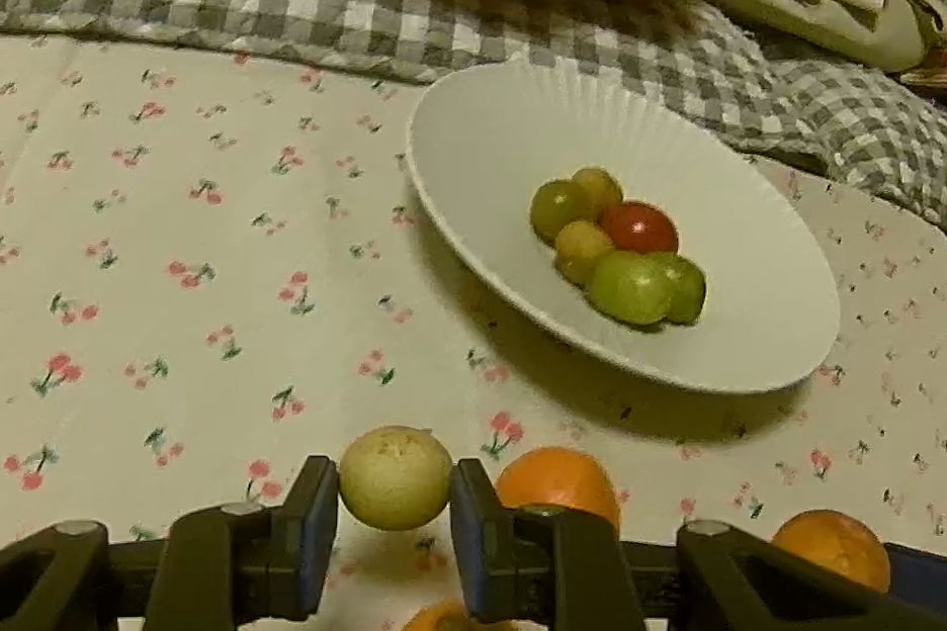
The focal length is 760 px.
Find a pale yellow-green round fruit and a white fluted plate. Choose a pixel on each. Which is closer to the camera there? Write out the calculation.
Pale yellow-green round fruit: at (395, 477), depth ≈ 15.4 cm
White fluted plate: at (739, 317), depth ≈ 31.1 cm
Depths: 15.4 < 31.1
Answer: pale yellow-green round fruit
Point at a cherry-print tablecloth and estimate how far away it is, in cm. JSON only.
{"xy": [0, 266], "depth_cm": 25.1}
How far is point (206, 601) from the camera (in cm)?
7.9
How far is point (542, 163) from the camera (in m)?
0.361
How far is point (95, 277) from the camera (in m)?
0.261
